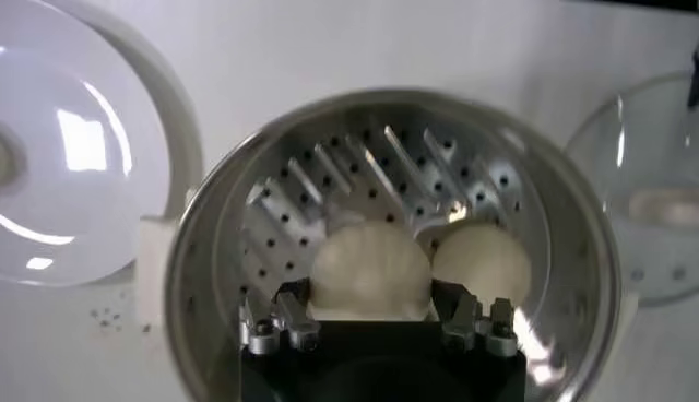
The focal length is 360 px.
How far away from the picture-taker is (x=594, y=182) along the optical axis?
0.44 m

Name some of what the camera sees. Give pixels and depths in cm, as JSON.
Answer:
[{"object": "baozi", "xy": [369, 273], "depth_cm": 21.9}]

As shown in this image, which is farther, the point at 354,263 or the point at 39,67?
the point at 39,67

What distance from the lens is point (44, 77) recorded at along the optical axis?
0.39m

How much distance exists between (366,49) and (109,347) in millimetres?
519

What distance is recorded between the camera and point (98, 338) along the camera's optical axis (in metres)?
0.49

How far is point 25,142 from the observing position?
0.41 meters

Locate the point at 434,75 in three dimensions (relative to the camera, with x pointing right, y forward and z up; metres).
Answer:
(0.091, 0.402, 0.142)

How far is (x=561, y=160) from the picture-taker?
0.21m

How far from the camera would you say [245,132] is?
414mm

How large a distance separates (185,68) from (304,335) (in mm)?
362

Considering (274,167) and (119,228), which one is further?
(119,228)

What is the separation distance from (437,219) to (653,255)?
1.192 feet

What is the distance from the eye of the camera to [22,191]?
427 mm

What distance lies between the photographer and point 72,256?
0.44m

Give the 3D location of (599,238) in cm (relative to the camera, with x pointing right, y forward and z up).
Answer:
(15.6, 22.6, -2.3)

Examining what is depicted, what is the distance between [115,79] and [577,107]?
1.702ft

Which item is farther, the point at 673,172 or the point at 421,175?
the point at 673,172
